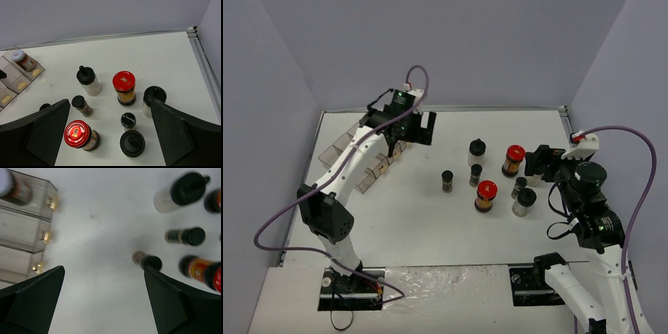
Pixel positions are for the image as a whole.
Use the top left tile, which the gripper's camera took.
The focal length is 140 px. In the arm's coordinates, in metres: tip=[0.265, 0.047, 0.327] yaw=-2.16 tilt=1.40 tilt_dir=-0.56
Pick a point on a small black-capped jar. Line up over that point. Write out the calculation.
Small black-capped jar: pixel (128, 121)
Going straight down, the gripper lands at: (125, 136)
Offset right in the image ≈ 0.009 m
Offset up in the image ≈ 0.036 m
Image right, in the arm's axes = (cos(yaw), sin(yaw)) = (cos(-2.16), sin(-2.16)) = (-0.556, -0.831)
Image up, in the arm's axes = (-sin(yaw), cos(yaw)) = (0.831, -0.556)
Move = offset right × image right + offset up × image up = 0.009 × (-0.556, -0.831) + 0.036 × (0.831, -0.556) = (0.025, -0.027) m
Goal = tip + move = (0.265, 0.047) + (0.025, -0.027) = (0.290, 0.020) m
Length of the move = √(0.025² + (-0.027)²) = 0.037 m
Lined up before the move (within 0.02 m)? 0.037 ≥ 0.02, so no
